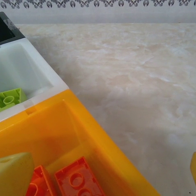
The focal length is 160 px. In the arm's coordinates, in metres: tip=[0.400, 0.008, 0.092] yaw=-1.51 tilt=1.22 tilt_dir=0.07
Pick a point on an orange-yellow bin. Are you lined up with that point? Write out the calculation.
Orange-yellow bin: at (99, 143)
Where the gripper would land if it went straight down: (112, 163)
Gap right in the image ≈ -0.008 m
Gap up in the image ≈ 0.013 m
Image right, in the arm's axes = (cos(yaw), sin(yaw)) = (cos(-1.51), sin(-1.51)) = (0.061, -0.998)
Image up, in the arm's axes = (-sin(yaw), cos(yaw)) = (0.998, 0.061)
Move = gap right · image right + gap up · image up = -0.008 · (0.061, -0.998) + 0.013 · (0.998, 0.061) = (0.012, 0.009) m
Goal = tip + move = (0.400, 0.008) + (0.012, 0.009) = (0.412, 0.017) m
Length of the move = √(0.012² + 0.009²) = 0.015 m
Lined up (within 0.02 m)? 0.015 < 0.02, so yes
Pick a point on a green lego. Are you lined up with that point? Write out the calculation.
Green lego: at (9, 99)
Where the gripper would land if it went straight down: (112, 163)
Gap right in the image ≈ -0.137 m
Gap up in the image ≈ 0.108 m
Image right, in the arm's axes = (cos(yaw), sin(yaw)) = (cos(-1.51), sin(-1.51)) = (0.061, -0.998)
Image up, in the arm's axes = (-sin(yaw), cos(yaw)) = (0.998, 0.061)
Move = gap right · image right + gap up · image up = -0.137 · (0.061, -0.998) + 0.108 · (0.998, 0.061) = (0.099, 0.143) m
Goal = tip + move = (0.400, 0.008) + (0.099, 0.143) = (0.499, 0.151) m
Length of the move = √(0.099² + 0.143²) = 0.174 m
Lined up (within 0.02 m)? 0.174 ≥ 0.02, so no
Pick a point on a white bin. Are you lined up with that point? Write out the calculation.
White bin: at (30, 69)
Where the gripper would land if it went straight down: (112, 163)
Gap right in the image ≈ -0.111 m
Gap up in the image ≈ 0.142 m
Image right, in the arm's axes = (cos(yaw), sin(yaw)) = (cos(-1.51), sin(-1.51)) = (0.061, -0.998)
Image up, in the arm's axes = (-sin(yaw), cos(yaw)) = (0.998, 0.061)
Move = gap right · image right + gap up · image up = -0.111 · (0.061, -0.998) + 0.142 · (0.998, 0.061) = (0.135, 0.119) m
Goal = tip + move = (0.400, 0.008) + (0.135, 0.119) = (0.535, 0.127) m
Length of the move = √(0.135² + 0.119²) = 0.180 m
Lined up (within 0.02 m)? 0.180 ≥ 0.02, so no
